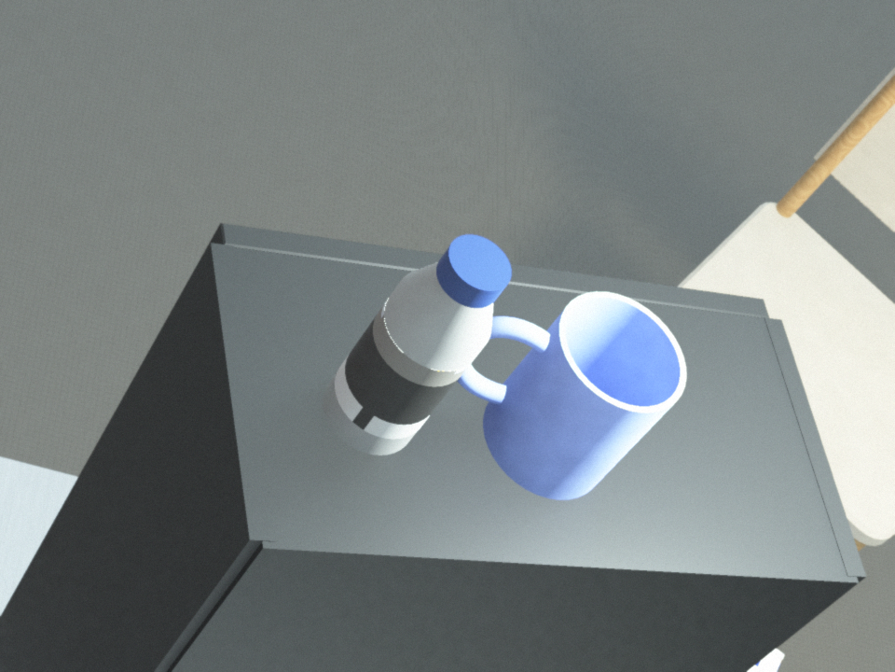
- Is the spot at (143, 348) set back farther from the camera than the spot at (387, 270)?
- yes
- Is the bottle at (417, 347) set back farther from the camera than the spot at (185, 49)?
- no
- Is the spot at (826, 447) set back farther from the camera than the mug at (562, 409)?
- yes
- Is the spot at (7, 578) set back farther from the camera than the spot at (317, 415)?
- yes
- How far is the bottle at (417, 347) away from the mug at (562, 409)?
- 8.7 cm
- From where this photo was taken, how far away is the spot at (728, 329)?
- 103.5 cm
